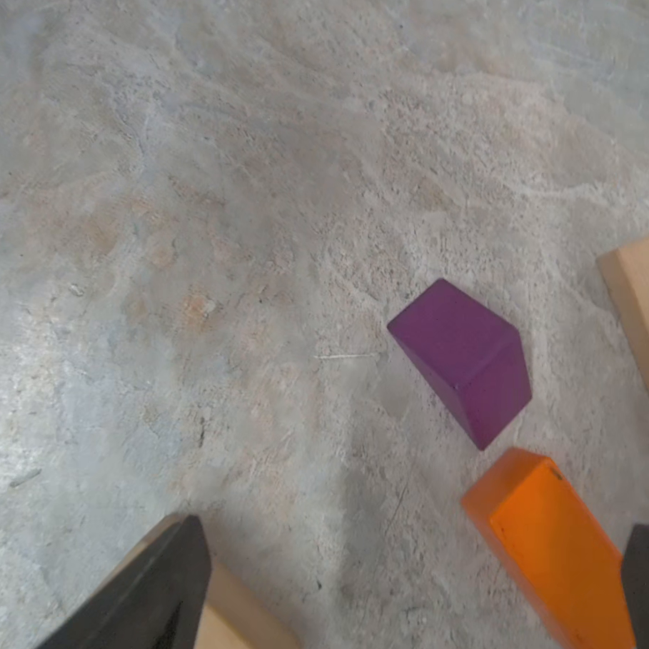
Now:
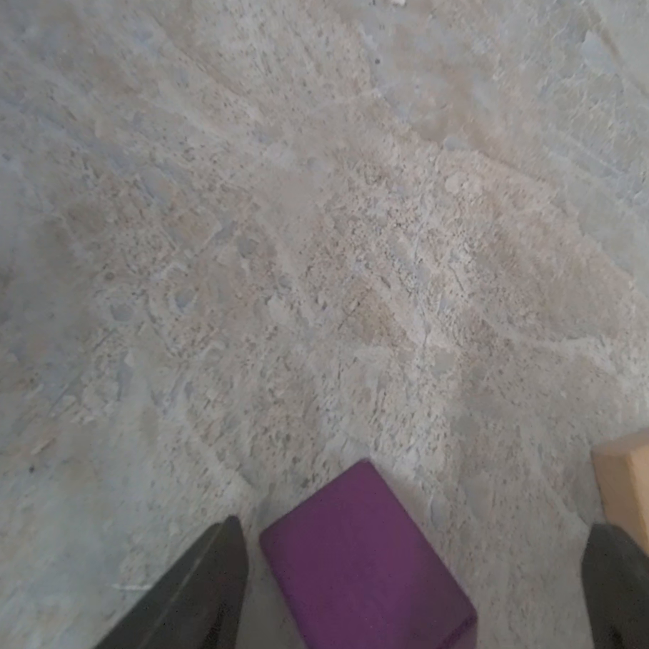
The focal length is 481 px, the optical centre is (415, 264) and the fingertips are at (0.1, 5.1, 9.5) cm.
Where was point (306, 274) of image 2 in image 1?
[383, 174]
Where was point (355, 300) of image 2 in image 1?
[416, 185]
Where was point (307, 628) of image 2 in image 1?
[421, 365]
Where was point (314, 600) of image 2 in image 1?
[424, 342]
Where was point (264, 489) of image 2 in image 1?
[383, 301]
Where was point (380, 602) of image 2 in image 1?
[461, 336]
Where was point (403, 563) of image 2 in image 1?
[472, 318]
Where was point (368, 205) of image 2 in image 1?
[413, 124]
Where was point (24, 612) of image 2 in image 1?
[274, 371]
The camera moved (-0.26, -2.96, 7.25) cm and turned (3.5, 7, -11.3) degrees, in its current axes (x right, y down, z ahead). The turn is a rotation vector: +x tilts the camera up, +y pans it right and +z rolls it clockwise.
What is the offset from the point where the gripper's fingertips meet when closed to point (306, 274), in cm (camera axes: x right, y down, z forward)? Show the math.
Same point in image 1: (383, 174)
Lens distortion: small, but non-square pixels can throw off triangulation
Depth by eye ≈ 12.8 cm
Right of the camera = (x - centre x) × depth / focal length = (306 - 415) × 12.8 / 481 = -2.9 cm
Down from the camera = (y - centre y) × depth / focal length = (274 - 264) × 12.8 / 481 = 0.3 cm
From the fingertips = (right, down, depth) - fingertips = (-2.9, 0.3, 12.8) - (0.1, 5.1, 9.5) = (-3.0, -4.8, 3.3) cm
Between the fingers? no
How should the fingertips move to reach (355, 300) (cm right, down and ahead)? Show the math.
Same point in image 1: (416, 185)
Lens distortion: small, but non-square pixels can throw off triangulation
Depth by eye ≈ 13.2 cm
Right of the camera = (x - centre x) × depth / focal length = (355 - 415) × 13.2 / 481 = -1.6 cm
Down from the camera = (y - centre y) × depth / focal length = (300 - 264) × 13.2 / 481 = 1.0 cm
From the fingertips = (right, down, depth) - fingertips = (-1.6, 1.0, 13.2) - (0.1, 5.1, 9.5) = (-1.7, -4.1, 3.7) cm
Between the fingers? no
